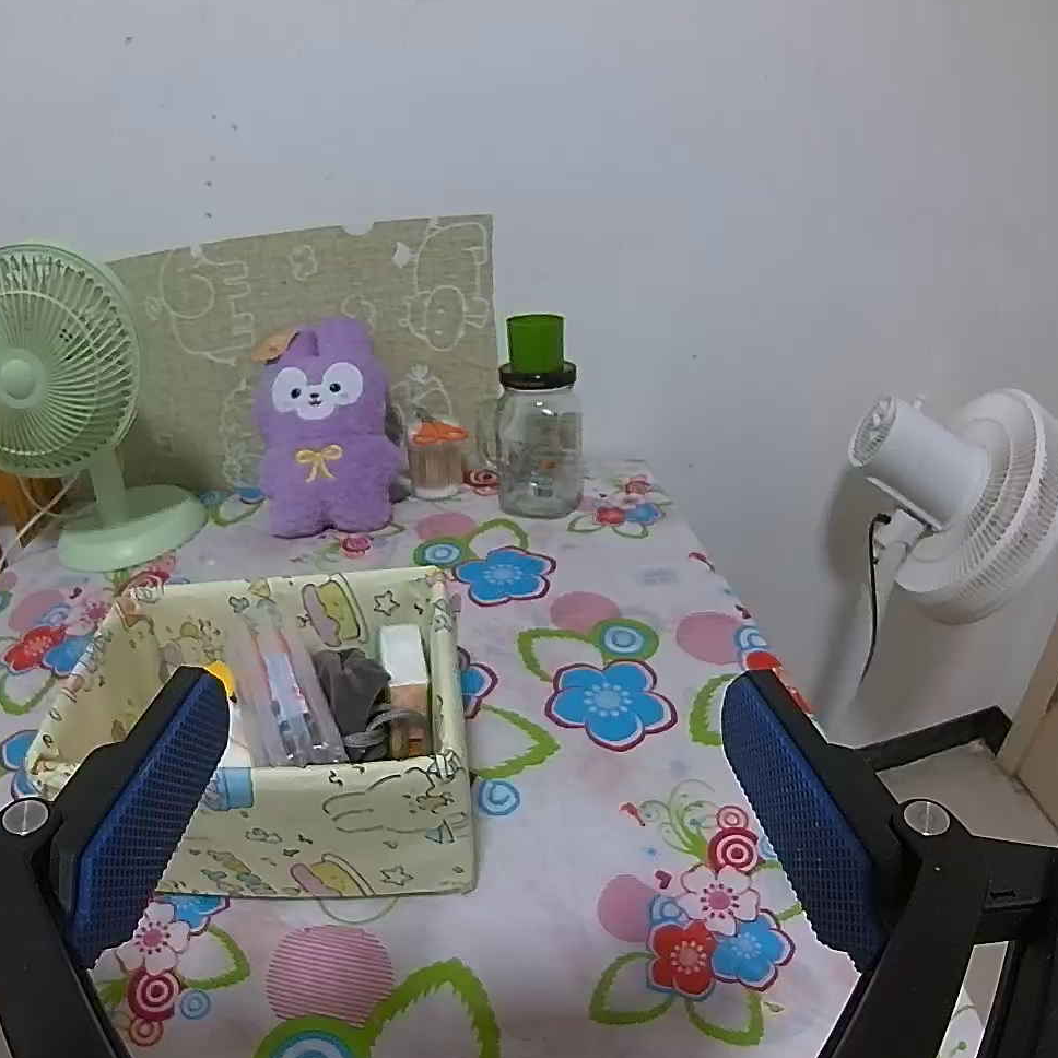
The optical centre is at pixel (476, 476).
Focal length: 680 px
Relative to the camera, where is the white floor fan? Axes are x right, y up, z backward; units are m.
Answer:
(0.551, -0.007, -0.598)
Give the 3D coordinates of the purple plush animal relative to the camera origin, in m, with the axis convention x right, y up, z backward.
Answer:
(-0.139, 0.056, -0.625)
